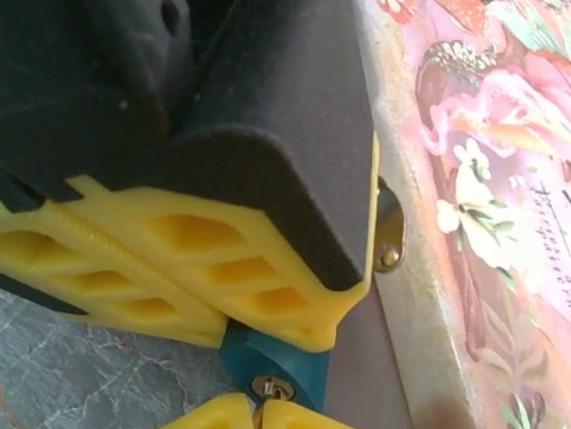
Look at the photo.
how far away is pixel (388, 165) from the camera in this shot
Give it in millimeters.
128
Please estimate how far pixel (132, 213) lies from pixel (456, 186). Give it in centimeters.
10.0
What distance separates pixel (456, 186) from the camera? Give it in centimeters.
13.6
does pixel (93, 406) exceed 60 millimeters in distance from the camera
Yep.
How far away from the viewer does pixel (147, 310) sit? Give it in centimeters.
8.7
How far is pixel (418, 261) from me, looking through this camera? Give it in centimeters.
12.0
